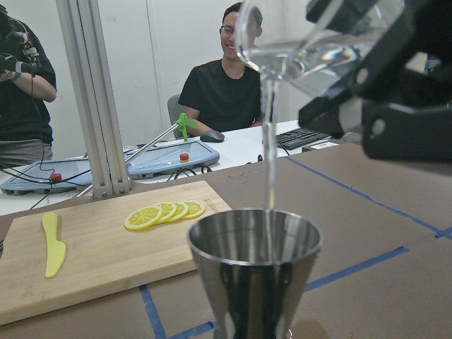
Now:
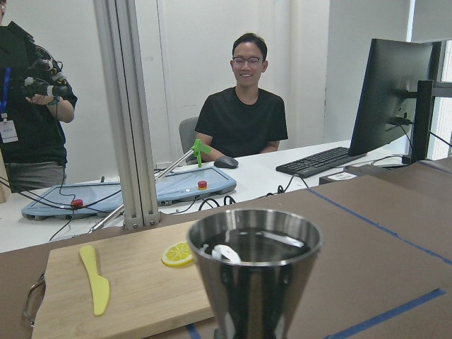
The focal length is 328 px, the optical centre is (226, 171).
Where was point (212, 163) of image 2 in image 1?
[198, 137]
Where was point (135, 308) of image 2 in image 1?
[88, 270]
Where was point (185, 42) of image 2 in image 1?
[173, 16]
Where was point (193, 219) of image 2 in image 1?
[163, 187]
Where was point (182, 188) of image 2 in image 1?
[164, 161]
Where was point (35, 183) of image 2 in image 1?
[19, 160]
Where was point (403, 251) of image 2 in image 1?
[373, 212]
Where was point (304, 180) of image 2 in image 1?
[287, 151]
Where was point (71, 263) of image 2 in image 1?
[32, 229]
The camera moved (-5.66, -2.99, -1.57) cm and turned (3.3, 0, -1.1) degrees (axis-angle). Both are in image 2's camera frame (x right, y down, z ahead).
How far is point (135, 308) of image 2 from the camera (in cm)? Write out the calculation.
Same point in image 1: (88, 270)
Lens distortion: small
With the camera's turn undone = (88, 270) rotated by (-3.3, 0, 1.1) degrees = (83, 288)
Parallax in x = 83 - 135 = -52 px
Pixels from centre = 83 - 226 = -143 px
Depth = (focal length × move right - pixels from centre × move ahead) / parallax = (328 × (-5.66) - (-143) × (-1.57)) / (-52) = (-1856.48 - 224.51) / (-52) = -2080.99 / (-52) = 40.0 cm
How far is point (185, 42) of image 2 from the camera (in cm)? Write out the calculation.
Same point in image 1: (173, 16)
Lens distortion: small
With the camera's turn undone = (173, 16) rotated by (-3.3, 0, 1.1) degrees = (177, 38)
Parallax in x = 177 - 185 = -8 px, too small to triangulate
Depth by eye ≈ 245.2 cm
